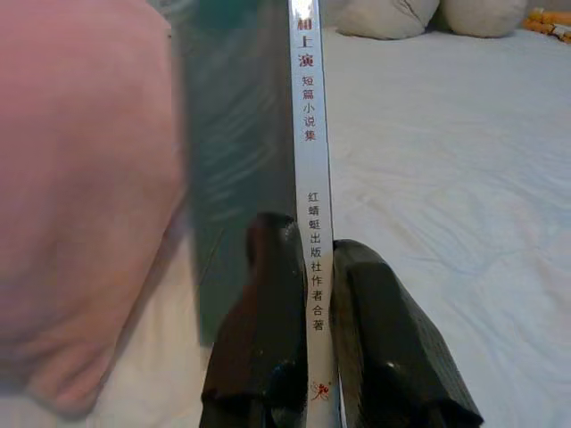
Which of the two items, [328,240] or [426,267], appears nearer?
[328,240]

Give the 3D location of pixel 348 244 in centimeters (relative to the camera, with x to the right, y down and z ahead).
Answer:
(1.5, 0.7, 9.0)

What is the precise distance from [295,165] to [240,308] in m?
0.04

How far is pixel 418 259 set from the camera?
0.33m

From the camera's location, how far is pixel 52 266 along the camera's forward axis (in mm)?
221

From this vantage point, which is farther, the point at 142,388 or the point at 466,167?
the point at 466,167

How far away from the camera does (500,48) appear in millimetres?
905

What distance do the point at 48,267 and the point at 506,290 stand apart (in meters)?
0.33

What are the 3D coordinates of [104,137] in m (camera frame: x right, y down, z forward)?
(-0.131, -0.055, 0.260)

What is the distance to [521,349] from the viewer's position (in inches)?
10.00

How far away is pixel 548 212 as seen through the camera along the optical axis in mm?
376

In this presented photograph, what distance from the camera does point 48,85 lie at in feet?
0.79

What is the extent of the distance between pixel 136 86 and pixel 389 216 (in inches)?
10.34

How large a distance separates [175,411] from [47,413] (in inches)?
3.03

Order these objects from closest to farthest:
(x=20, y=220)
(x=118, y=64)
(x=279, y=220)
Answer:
(x=279, y=220), (x=20, y=220), (x=118, y=64)

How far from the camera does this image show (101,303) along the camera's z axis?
24.6 cm

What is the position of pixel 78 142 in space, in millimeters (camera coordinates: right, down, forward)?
(-141, -49, 244)

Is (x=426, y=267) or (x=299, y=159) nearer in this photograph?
(x=299, y=159)

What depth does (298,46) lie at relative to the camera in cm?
9.6

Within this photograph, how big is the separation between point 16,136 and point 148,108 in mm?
101

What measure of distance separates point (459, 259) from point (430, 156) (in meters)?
0.20

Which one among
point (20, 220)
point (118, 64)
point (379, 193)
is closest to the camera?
point (20, 220)

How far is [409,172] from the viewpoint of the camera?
447 mm
